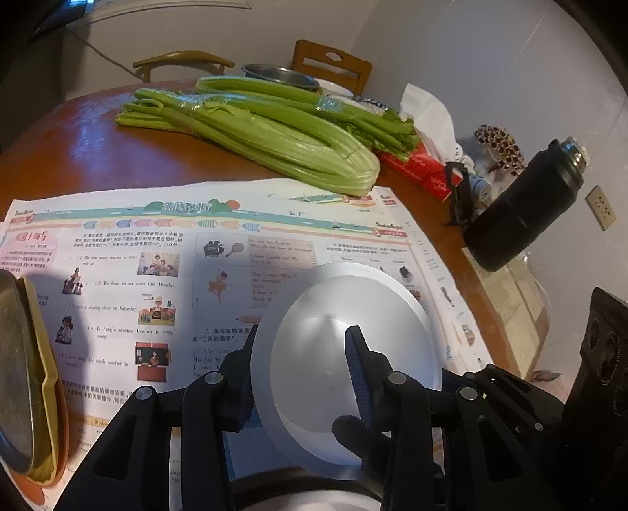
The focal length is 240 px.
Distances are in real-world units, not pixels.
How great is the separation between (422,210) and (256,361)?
0.364 meters

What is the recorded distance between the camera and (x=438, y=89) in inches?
25.78

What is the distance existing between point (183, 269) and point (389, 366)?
0.156 meters

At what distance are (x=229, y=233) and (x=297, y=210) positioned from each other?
0.259 ft

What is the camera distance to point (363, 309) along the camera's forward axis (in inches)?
5.68

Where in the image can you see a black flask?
(522,219)

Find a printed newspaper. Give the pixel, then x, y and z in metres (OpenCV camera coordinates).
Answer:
(156, 276), at (-0.115, 0.005, 0.156)

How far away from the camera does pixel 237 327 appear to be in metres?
0.160

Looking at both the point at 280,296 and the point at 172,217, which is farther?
the point at 172,217

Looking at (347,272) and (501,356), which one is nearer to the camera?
(347,272)

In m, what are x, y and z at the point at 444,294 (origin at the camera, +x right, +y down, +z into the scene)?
(0.166, 0.031, 0.265)

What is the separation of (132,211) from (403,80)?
1.138 meters

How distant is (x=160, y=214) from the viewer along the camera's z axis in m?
0.184

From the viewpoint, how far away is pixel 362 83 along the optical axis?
3.097ft

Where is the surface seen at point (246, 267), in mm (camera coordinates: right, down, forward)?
(-51, -1, 188)

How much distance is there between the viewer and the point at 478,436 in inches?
1.73

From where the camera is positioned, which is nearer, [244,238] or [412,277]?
[244,238]

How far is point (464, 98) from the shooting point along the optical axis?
22.81 inches

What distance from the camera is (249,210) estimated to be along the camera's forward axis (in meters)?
0.221
